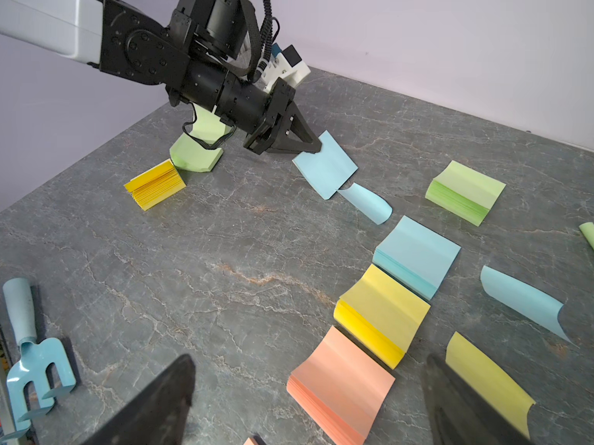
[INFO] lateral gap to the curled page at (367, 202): 9 cm right
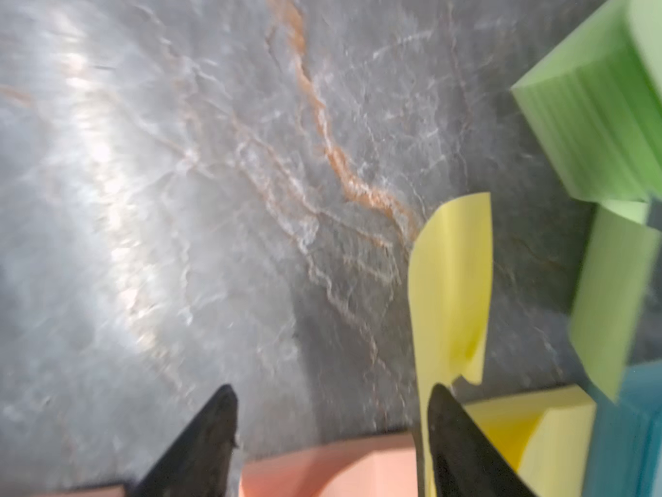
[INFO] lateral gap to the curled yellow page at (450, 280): 5 cm right
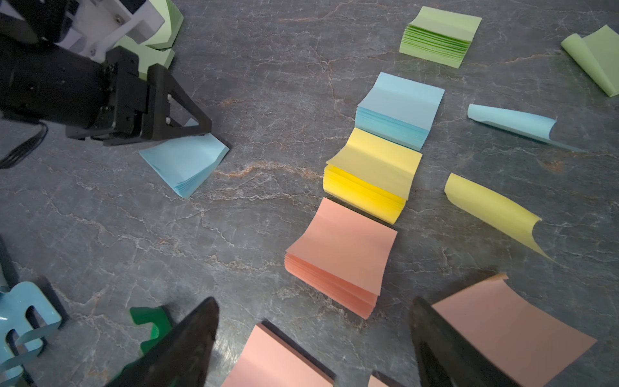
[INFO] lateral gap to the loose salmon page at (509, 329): 15 cm right
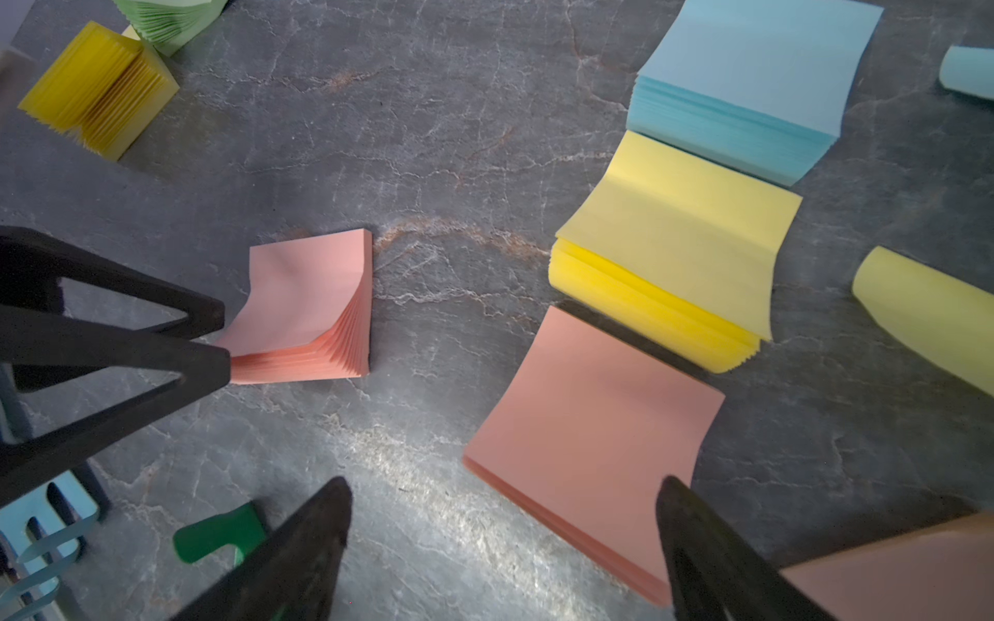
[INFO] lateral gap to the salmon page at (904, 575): 14 cm right
